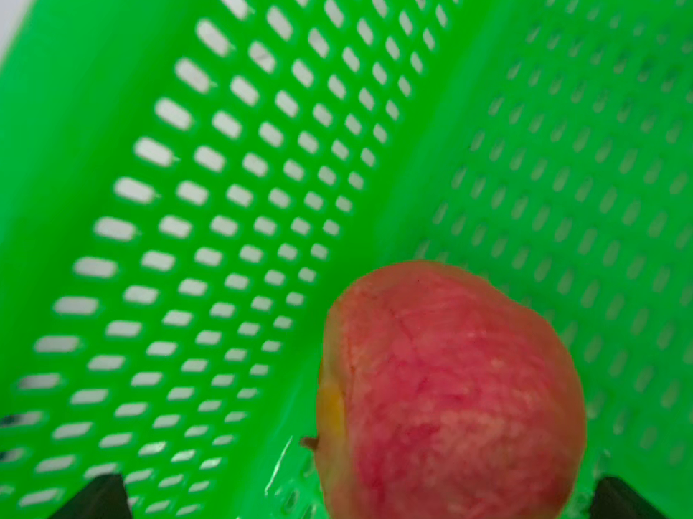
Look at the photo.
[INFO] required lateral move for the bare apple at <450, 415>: Right.
